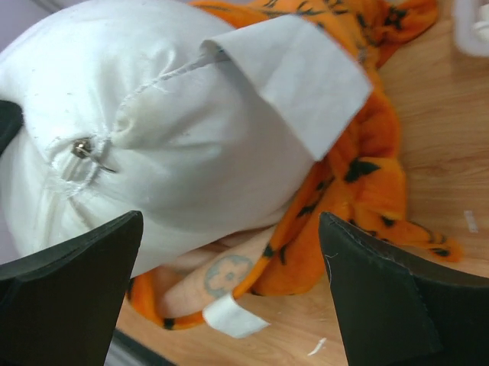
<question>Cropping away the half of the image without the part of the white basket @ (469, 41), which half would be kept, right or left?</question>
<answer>Right.</answer>
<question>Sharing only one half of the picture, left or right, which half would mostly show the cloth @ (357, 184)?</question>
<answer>Right.</answer>
